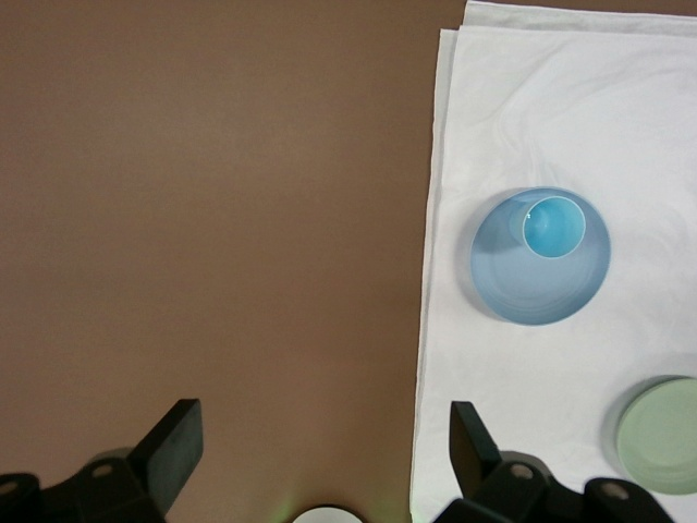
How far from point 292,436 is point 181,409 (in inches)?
23.36

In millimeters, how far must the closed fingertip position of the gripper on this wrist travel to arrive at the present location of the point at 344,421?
546

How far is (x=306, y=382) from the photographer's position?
665 millimetres

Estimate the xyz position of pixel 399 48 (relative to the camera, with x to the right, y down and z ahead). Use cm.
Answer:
(6.3, -29.1, 56.2)

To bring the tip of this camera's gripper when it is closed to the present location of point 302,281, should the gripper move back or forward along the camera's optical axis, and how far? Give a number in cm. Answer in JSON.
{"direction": "forward", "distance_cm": 46.8}

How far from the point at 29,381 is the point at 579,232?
2.803ft

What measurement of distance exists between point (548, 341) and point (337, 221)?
0.369 metres

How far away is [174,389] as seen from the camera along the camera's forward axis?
672 mm

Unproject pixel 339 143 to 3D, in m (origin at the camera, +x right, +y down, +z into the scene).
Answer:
(-0.018, -0.172, 0.589)

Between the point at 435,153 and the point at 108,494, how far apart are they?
0.562 meters

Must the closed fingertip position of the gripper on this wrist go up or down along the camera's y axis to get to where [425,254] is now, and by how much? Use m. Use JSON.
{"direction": "up", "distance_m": 0.080}

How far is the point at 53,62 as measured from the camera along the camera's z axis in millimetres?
575

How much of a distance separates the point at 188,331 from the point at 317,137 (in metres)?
0.353

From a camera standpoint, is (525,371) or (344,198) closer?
(344,198)

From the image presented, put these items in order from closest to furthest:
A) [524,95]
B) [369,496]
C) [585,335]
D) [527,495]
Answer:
[527,495]
[524,95]
[585,335]
[369,496]

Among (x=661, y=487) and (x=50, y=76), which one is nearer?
(x=50, y=76)

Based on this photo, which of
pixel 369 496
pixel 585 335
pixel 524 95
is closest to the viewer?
pixel 524 95

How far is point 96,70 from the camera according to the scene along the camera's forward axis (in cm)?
57.6

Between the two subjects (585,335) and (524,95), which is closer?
(524,95)

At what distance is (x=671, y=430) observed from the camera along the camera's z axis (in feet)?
2.173

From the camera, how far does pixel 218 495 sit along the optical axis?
2.334 feet

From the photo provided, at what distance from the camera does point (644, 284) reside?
2.031ft

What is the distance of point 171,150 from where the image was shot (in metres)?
0.596

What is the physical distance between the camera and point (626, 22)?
548mm

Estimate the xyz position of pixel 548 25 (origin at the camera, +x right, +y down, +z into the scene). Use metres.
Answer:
(0.259, -0.317, 0.551)

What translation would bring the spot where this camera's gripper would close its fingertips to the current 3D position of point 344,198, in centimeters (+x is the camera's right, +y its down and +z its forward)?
(0.0, -15.9, 44.0)

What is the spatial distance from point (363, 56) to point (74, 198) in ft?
1.517
